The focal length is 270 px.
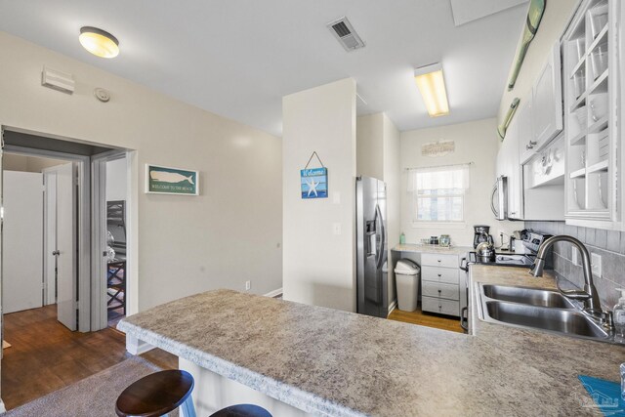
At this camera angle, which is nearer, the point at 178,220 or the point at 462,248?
the point at 178,220

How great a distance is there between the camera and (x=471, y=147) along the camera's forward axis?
3957 millimetres

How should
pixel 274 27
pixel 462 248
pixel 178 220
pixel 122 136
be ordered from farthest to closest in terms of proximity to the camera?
pixel 462 248 → pixel 178 220 → pixel 122 136 → pixel 274 27

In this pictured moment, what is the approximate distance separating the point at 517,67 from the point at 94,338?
4.96 metres

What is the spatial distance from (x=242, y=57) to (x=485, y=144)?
11.4 ft

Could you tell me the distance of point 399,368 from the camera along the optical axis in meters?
0.73

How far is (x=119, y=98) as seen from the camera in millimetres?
2561

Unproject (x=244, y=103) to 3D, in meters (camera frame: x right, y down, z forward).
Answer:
(-0.82, -1.27, 3.24)

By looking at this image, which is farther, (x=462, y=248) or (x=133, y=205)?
(x=462, y=248)

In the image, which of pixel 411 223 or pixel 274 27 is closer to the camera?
pixel 274 27

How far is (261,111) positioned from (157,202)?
1.68 metres

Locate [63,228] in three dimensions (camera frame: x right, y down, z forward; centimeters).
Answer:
(-310, 24, 336)

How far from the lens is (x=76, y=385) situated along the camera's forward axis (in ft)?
7.29

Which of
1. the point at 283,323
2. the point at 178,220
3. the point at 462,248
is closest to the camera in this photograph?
the point at 283,323

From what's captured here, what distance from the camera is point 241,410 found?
933 millimetres

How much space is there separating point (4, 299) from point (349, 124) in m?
5.24

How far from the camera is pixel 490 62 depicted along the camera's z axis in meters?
2.41

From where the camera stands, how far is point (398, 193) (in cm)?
436

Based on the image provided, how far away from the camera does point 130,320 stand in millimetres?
1098

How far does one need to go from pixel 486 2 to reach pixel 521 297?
1902 mm

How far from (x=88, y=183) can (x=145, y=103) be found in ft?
4.48

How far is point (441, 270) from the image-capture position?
357 cm

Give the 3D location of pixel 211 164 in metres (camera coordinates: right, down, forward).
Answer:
(-1.30, -0.57, 3.47)
